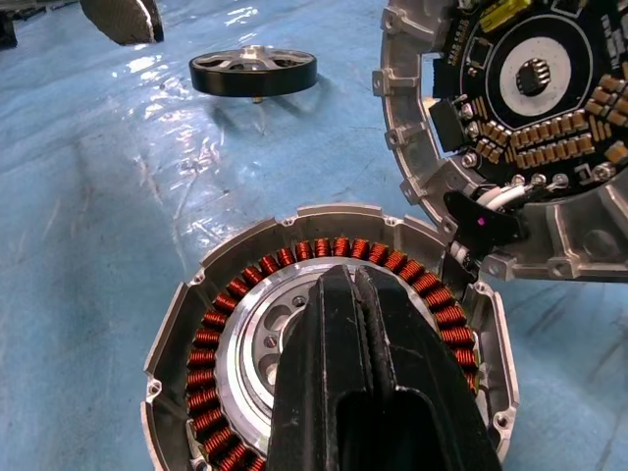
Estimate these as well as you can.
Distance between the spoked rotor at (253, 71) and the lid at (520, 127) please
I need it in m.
0.180 metres
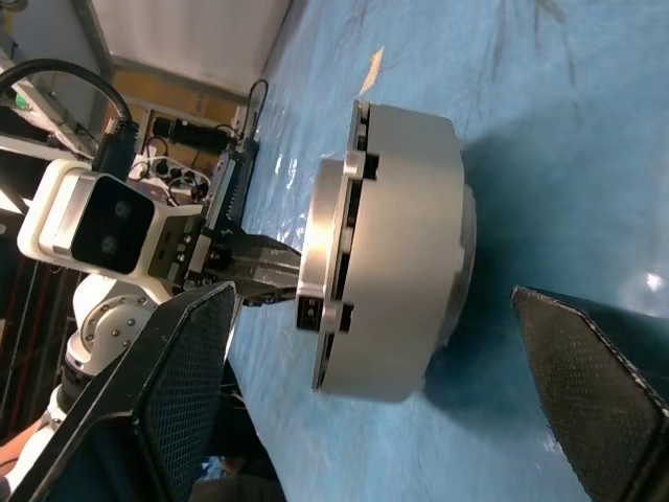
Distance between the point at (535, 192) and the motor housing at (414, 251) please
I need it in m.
0.044 metres
